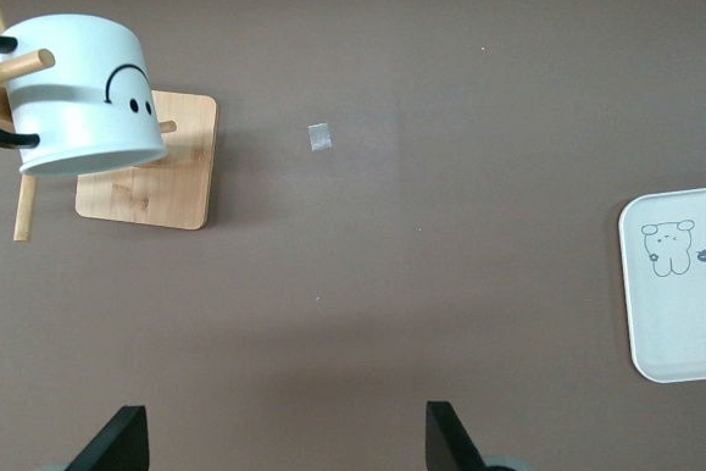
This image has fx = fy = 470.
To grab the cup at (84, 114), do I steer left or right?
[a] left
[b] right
a
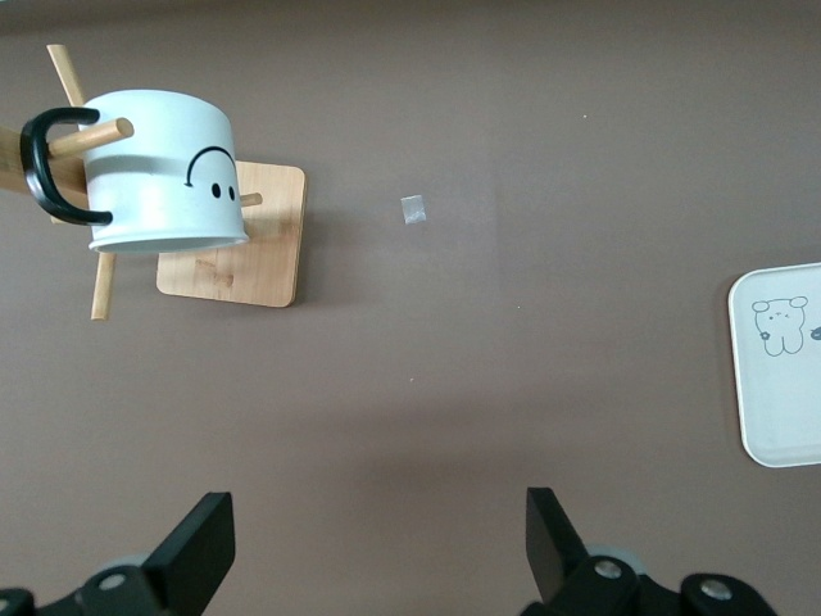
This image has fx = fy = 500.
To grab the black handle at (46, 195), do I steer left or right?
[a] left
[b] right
a
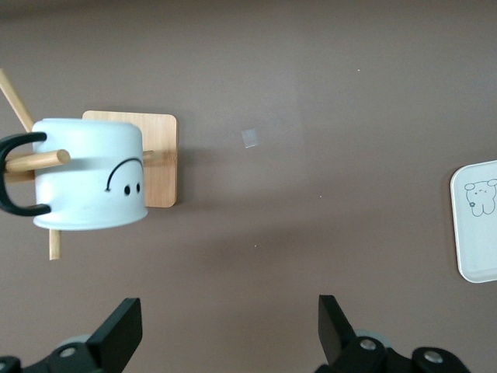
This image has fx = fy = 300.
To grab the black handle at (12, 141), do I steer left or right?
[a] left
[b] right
a
